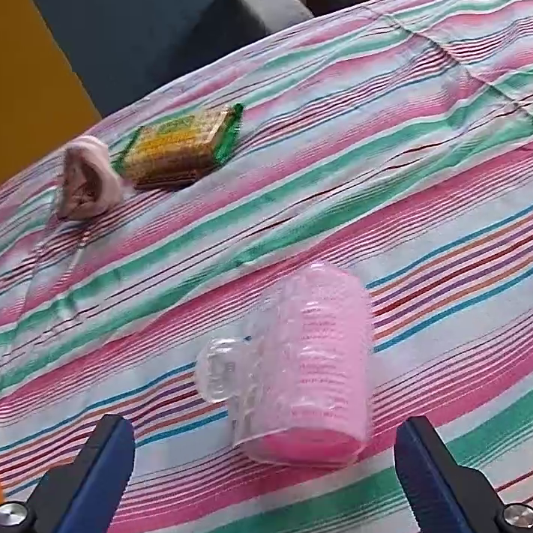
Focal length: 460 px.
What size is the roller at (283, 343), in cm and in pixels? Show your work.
Real size ≈ 6.6 cm
Endpoints: (282, 464), (284, 277)
Size in pixels = √((284 - 282)² + (464 - 277)²) = 187 px
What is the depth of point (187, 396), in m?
0.19
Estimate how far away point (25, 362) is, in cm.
26.1
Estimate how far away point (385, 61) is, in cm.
30.9
